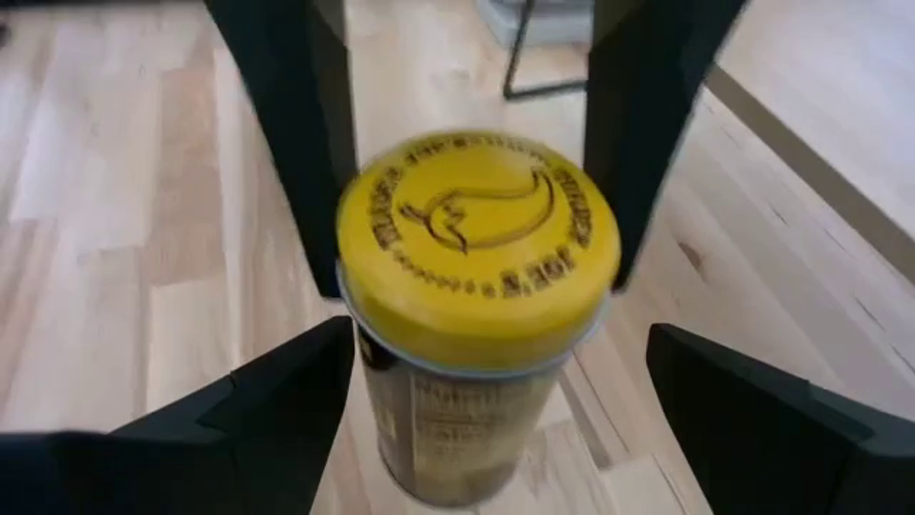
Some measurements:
I'm curious how wide the lid at 478,235 is. Report lengths in centimeters. Format: JSON
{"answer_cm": 4.5}

